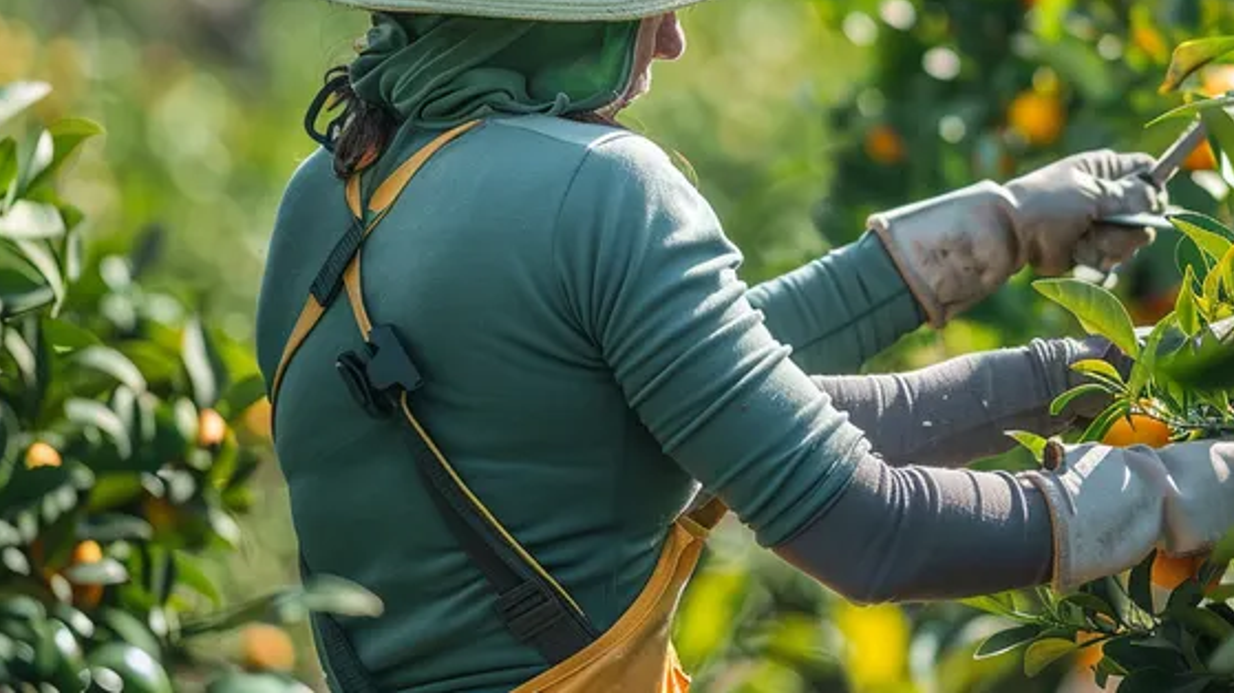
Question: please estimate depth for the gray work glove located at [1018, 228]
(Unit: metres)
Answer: The camera is 2.067 metres from the gray work glove located at [1018, 228].

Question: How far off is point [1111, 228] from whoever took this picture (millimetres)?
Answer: Roughly 2071 millimetres from the viewpoint.

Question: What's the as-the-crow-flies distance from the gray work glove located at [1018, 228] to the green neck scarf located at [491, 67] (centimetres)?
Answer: ~43.2 centimetres

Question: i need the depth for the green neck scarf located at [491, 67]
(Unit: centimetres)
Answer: Looks like 184.4 centimetres.

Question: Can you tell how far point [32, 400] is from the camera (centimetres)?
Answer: About 207.2 centimetres.

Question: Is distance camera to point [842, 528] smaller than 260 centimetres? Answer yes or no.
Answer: yes

